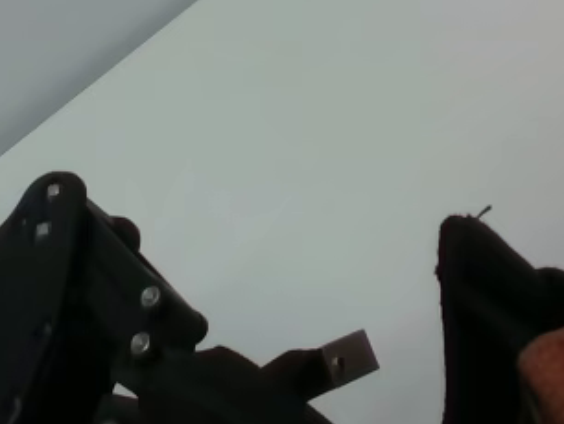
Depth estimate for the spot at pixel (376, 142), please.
The spot at pixel (376, 142) sits 56.1 cm from the camera.

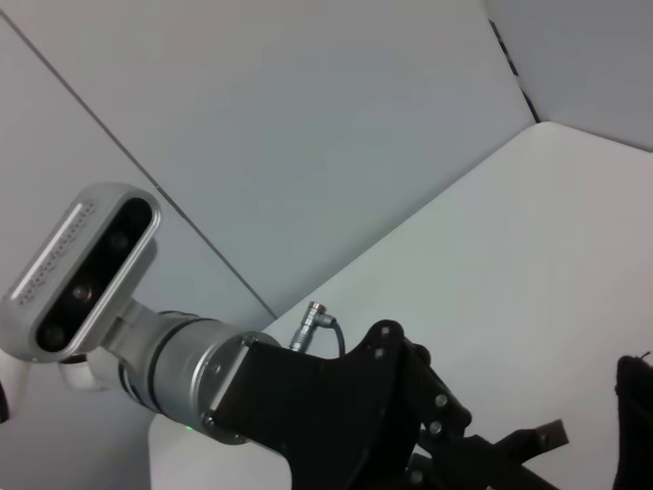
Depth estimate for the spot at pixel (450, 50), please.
The spot at pixel (450, 50) sits 71.6 cm from the camera.

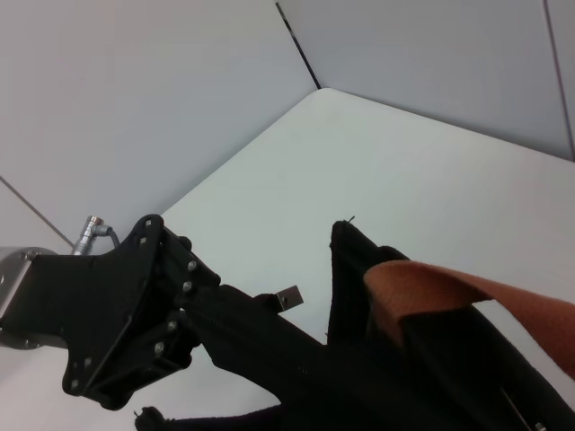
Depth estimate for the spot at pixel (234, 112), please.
The spot at pixel (234, 112) sits 77.7 cm from the camera.

